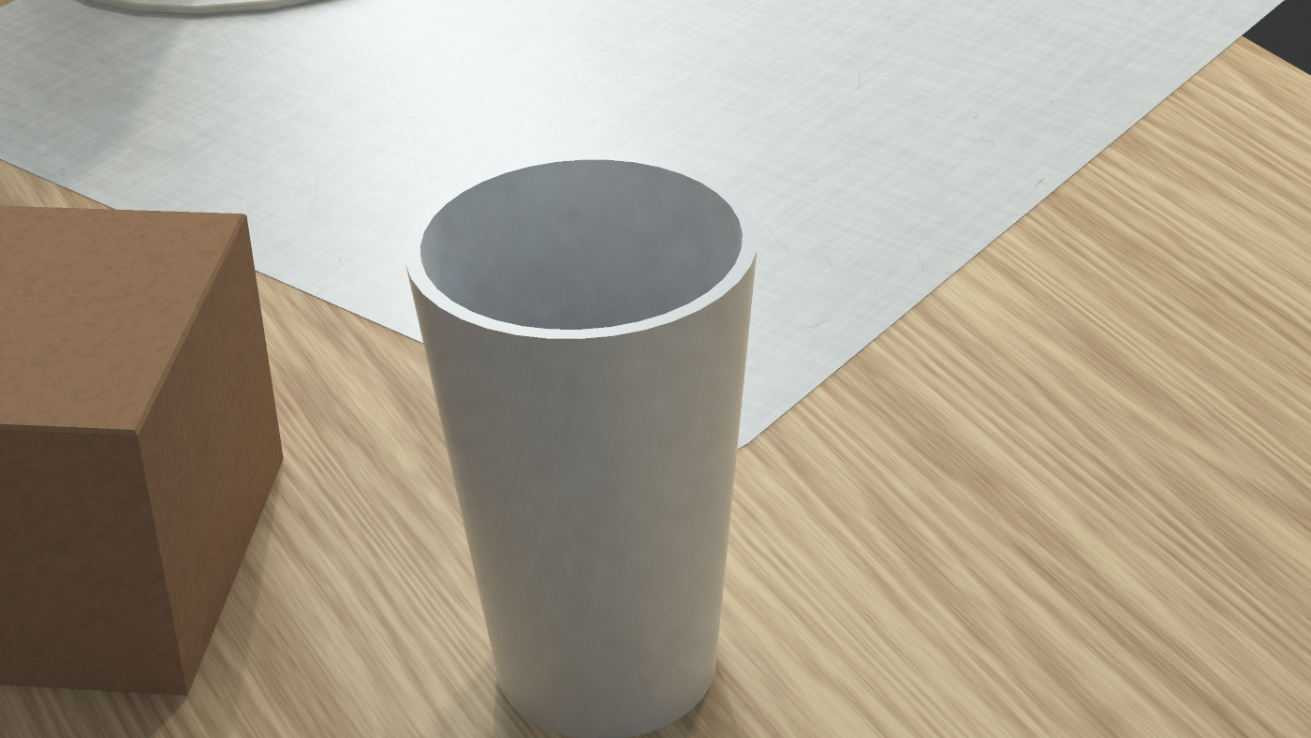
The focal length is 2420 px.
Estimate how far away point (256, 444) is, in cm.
56.9
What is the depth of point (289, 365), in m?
0.628
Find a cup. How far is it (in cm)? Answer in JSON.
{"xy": [591, 421], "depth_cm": 45.2}
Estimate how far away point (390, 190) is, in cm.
70.0
